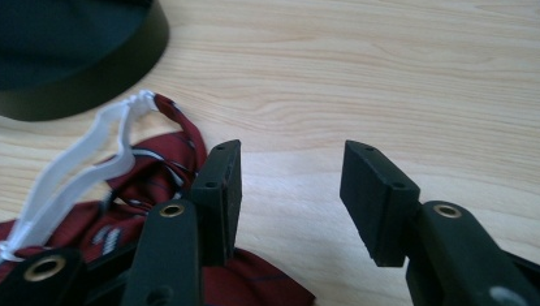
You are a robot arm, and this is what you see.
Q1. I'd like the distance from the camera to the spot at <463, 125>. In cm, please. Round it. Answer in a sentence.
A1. The spot at <463, 125> has a depth from the camera of 16 centimeters.

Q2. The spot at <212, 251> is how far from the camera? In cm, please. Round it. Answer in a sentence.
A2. The estimated depth of the spot at <212, 251> from the camera is 8 centimeters.

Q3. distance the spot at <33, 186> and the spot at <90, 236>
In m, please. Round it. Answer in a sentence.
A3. The vector from the spot at <33, 186> to the spot at <90, 236> has a length of 0.06 meters.

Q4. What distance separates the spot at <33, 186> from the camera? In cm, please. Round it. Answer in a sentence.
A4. The camera is separated from the spot at <33, 186> by 16 centimeters.

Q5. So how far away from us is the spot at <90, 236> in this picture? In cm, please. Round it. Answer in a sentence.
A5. In this image, the depth of the spot at <90, 236> is roughly 14 centimeters.

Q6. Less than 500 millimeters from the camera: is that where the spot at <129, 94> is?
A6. yes

